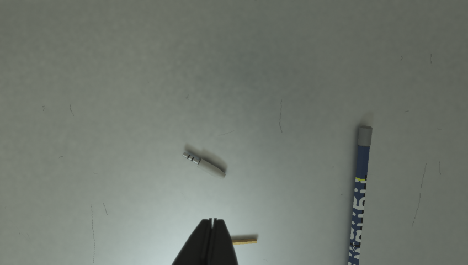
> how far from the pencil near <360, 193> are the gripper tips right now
0.129 metres in a straight line.
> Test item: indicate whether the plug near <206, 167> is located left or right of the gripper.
left
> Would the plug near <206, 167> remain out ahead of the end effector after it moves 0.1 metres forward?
no
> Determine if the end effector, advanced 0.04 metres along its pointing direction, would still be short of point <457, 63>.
yes
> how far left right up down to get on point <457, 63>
0.168 metres right and 0.075 metres up.
